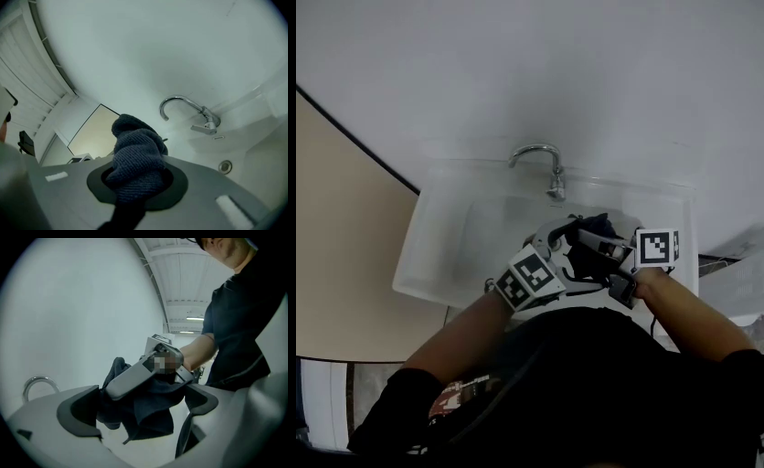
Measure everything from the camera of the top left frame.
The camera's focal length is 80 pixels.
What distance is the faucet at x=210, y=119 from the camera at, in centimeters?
Depth: 25.6 cm.
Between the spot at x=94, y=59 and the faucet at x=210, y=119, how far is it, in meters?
Best guess: 0.778 m.
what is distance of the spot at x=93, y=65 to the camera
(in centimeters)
That's 48.5 cm.
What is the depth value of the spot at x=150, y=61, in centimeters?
28.7 cm from the camera.
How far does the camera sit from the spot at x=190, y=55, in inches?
I'd estimate 7.6 in.
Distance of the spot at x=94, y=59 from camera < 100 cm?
Yep
